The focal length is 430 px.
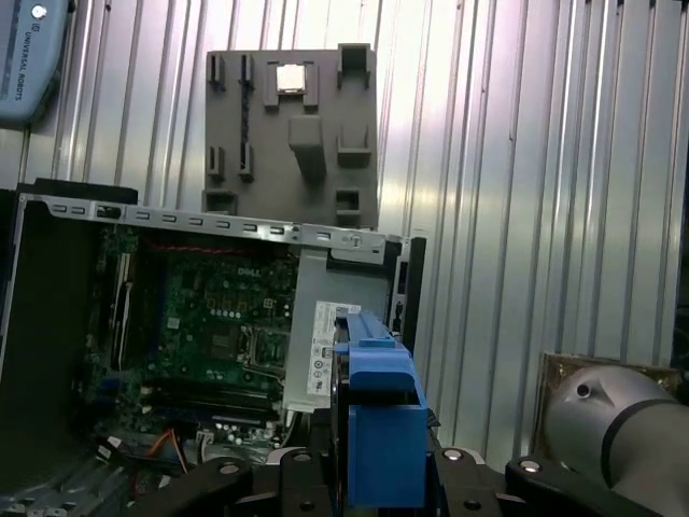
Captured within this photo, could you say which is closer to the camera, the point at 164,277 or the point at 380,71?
the point at 164,277

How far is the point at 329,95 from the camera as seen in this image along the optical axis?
51.9 cm

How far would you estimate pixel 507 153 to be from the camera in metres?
0.527

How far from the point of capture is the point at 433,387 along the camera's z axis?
51.7 cm

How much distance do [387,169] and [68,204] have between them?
13.34 inches

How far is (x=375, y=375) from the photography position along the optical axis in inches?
4.38

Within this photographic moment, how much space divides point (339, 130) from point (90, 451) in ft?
1.463

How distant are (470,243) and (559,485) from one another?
1.467 feet

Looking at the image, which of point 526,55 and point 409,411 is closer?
point 409,411

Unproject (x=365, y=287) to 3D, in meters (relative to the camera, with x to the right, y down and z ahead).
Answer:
(0.020, 0.020, 0.359)

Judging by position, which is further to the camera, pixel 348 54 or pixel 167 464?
pixel 348 54

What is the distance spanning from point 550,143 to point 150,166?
49.8 cm

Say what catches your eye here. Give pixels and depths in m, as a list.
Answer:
- blue carrier (378,415): 0.111 m

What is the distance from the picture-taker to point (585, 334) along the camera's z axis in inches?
20.44

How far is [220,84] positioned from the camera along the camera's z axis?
51.9 cm

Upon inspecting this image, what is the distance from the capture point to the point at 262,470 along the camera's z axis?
11.1 cm

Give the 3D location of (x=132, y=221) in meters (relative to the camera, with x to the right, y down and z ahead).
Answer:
(-0.170, -0.034, 0.345)

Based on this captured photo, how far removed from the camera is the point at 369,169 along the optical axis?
51.8 centimetres
